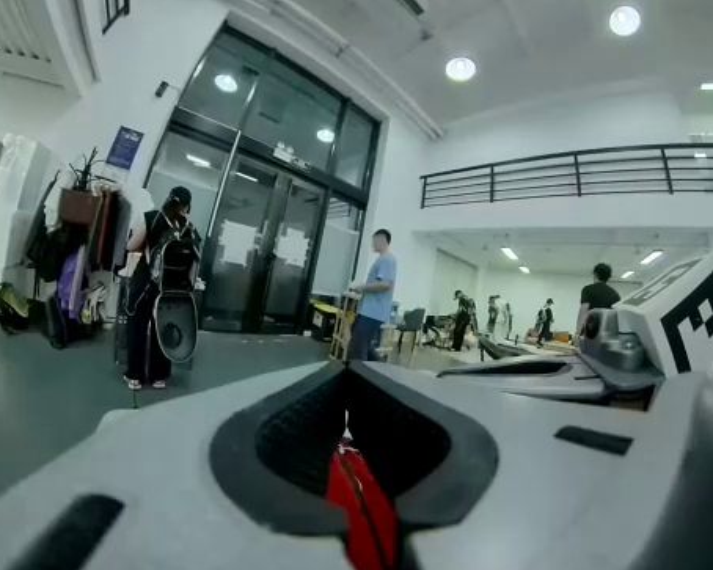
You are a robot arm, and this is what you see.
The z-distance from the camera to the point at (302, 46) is 2.6m.
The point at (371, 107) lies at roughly 3.9m from the camera.
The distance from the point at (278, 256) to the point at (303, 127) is 2.2m.
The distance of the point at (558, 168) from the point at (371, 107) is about 3.7m.
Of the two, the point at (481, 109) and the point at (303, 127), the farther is the point at (481, 109).
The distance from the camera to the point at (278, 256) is 3.4m.
